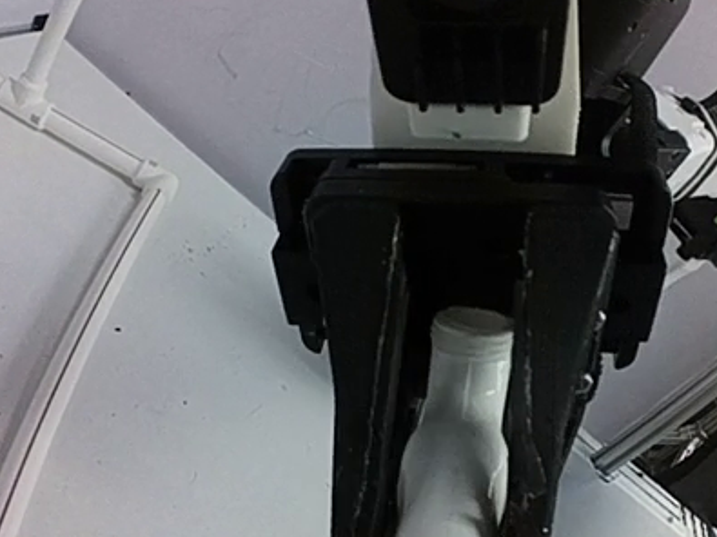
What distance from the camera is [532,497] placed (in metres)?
0.097

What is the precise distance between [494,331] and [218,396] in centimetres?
44.3

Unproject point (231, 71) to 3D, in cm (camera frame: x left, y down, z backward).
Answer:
(16.7, -25.2, -76.2)

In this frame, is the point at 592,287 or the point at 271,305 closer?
the point at 592,287

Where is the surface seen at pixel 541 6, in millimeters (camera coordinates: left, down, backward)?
(-32, -48, -101)

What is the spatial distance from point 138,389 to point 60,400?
0.238 feet

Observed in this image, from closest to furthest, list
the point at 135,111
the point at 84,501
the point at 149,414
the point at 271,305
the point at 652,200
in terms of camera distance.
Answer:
1. the point at 652,200
2. the point at 84,501
3. the point at 149,414
4. the point at 271,305
5. the point at 135,111

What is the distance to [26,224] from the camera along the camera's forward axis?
53.3 cm

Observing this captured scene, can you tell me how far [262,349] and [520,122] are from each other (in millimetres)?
510

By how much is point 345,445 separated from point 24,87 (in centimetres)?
64.8

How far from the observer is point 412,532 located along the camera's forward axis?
0.307ft

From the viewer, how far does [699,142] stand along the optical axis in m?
0.278

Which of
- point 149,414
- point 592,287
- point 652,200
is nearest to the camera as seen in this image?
point 592,287

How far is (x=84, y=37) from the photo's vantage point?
31.79 inches

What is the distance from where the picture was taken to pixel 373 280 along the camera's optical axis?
0.411 ft

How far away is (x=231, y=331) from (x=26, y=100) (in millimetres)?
344

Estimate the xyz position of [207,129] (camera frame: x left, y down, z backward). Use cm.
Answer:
(20.5, -18.6, -80.5)

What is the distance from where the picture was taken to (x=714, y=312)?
27.11 inches

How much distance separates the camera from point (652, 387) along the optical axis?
2.482ft

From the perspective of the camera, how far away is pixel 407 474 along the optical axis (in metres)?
0.108

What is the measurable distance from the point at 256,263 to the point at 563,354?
0.624 meters

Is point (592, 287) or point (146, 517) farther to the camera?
point (146, 517)

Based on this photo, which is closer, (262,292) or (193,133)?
(262,292)
